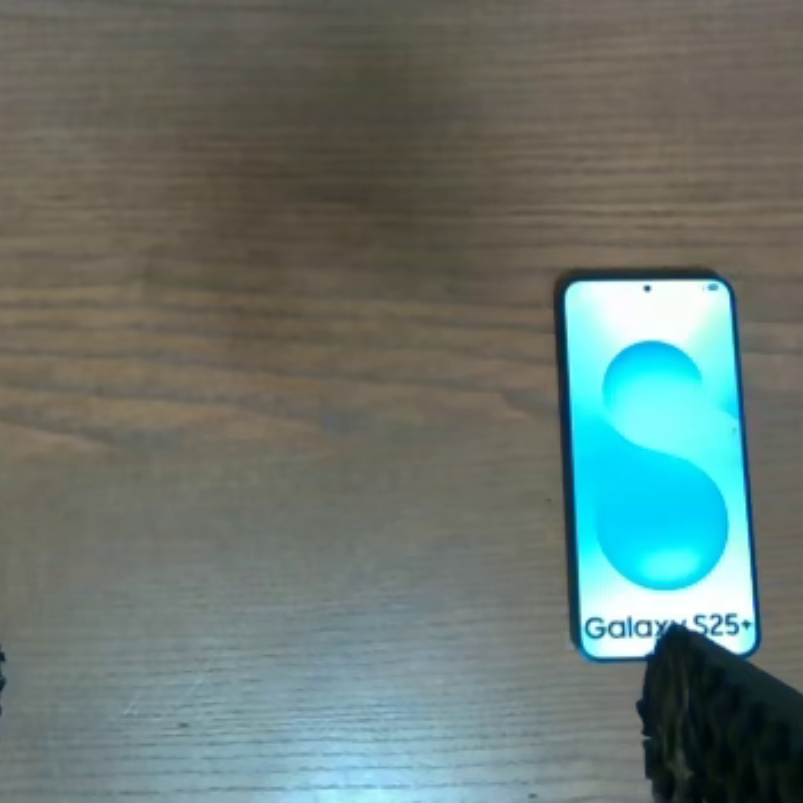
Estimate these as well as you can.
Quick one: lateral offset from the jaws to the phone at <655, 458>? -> It comes to 5.3 in to the right.
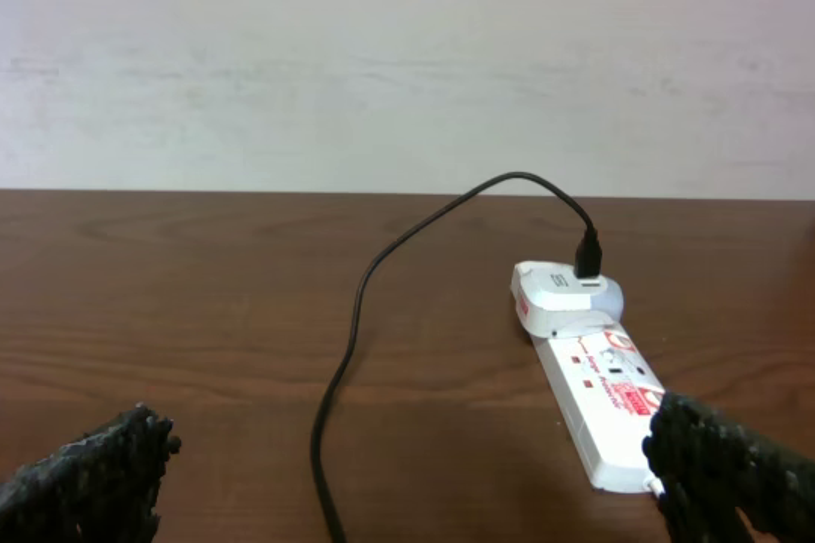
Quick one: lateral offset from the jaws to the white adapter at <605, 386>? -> It comes to 5.0 in to the right.
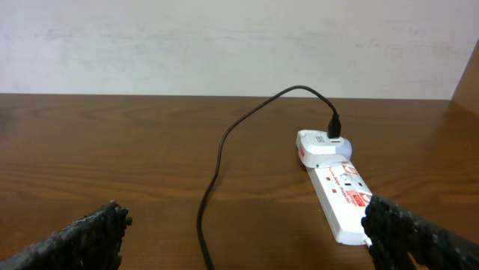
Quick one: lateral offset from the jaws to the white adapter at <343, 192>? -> It comes to 5.0 in to the right.
